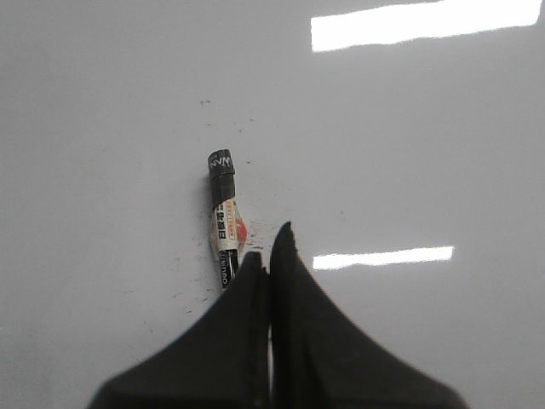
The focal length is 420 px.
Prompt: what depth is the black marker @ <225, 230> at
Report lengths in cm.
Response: Close to 32.2 centimetres.

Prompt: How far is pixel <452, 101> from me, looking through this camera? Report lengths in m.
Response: It's about 0.367 metres away.

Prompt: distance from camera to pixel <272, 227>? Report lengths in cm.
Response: Looks like 34.7 centimetres.

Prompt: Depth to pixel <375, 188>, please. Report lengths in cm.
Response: Somewhere near 35.2 centimetres.

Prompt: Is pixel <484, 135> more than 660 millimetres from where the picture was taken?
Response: No.

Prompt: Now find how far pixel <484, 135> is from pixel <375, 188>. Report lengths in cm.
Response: Looks like 10.5 centimetres.

